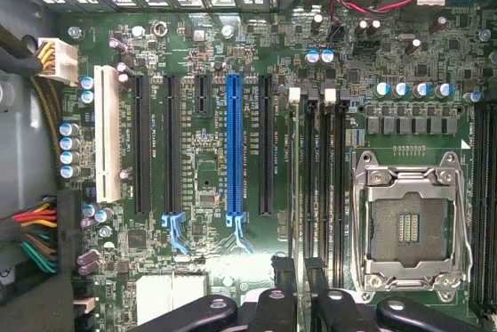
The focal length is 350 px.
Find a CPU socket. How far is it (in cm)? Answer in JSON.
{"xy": [410, 237], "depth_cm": 23.4}
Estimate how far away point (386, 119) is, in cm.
22.7
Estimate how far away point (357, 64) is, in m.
0.231
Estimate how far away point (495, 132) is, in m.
0.230
